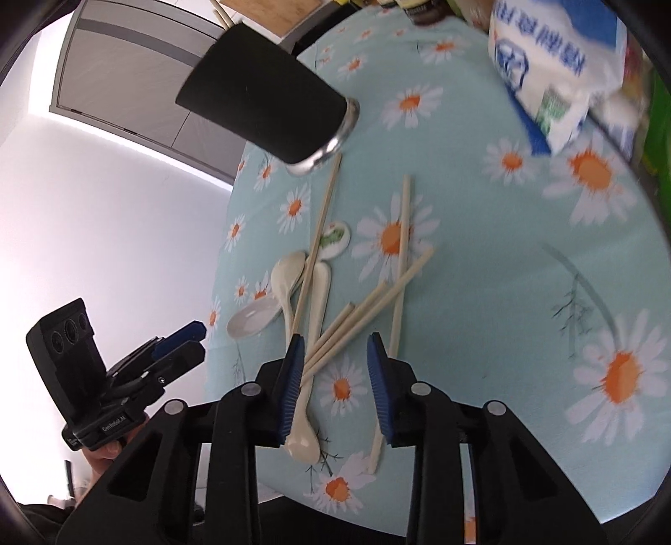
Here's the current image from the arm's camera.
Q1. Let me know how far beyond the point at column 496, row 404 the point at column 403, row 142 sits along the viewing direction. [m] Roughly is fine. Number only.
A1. 0.11

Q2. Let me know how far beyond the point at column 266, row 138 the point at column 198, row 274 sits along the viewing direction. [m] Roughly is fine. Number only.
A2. 1.17

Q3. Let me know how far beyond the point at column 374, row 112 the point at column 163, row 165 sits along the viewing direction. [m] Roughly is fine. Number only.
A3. 1.09

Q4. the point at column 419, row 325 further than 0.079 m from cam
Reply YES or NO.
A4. YES

